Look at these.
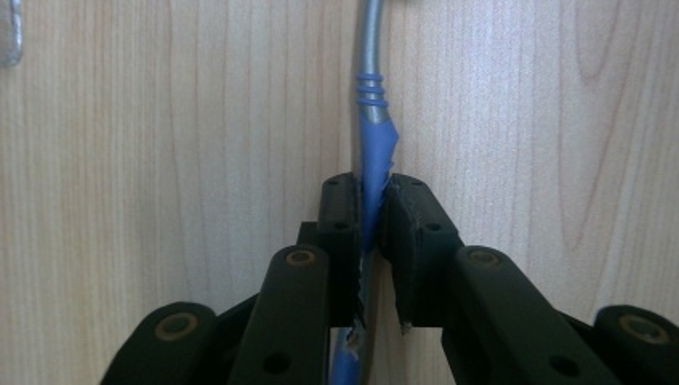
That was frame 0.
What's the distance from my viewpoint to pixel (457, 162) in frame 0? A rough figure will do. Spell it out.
four inches
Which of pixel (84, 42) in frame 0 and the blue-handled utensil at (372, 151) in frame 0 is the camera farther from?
pixel (84, 42) in frame 0
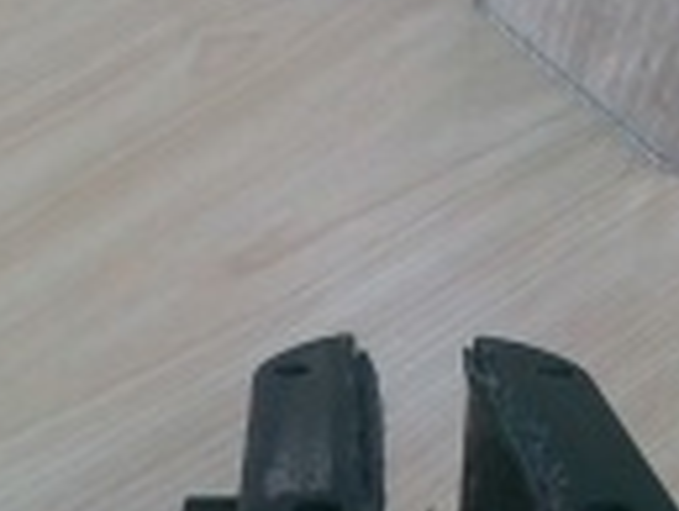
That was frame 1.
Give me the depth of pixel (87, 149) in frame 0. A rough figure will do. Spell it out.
five inches
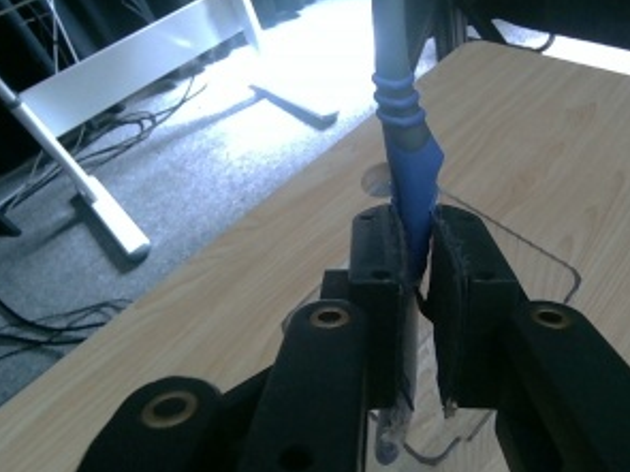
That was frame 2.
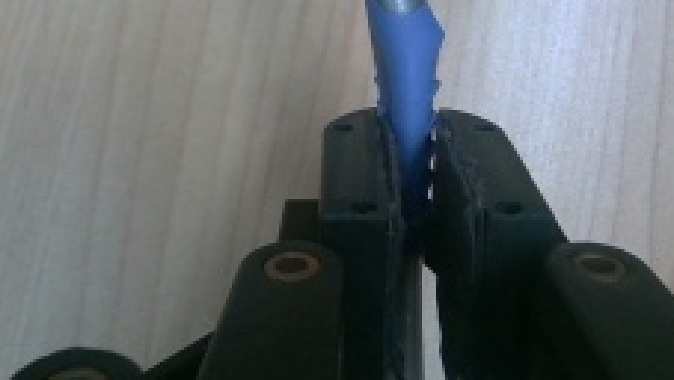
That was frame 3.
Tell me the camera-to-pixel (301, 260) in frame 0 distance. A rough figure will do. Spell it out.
three inches
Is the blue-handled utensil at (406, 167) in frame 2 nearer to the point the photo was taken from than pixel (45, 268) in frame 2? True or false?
true
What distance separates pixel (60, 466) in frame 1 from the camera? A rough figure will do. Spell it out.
nine inches
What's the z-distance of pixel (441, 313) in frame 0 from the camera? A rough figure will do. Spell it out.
three inches
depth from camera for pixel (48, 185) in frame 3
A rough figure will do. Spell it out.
five inches
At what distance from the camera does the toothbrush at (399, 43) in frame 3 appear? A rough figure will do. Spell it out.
four inches
